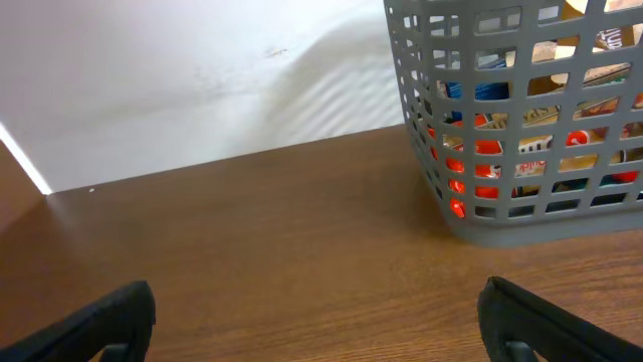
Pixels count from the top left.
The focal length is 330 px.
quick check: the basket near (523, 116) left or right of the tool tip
Right, judging by the image.
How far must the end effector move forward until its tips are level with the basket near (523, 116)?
I'd say 16.0 centimeters.
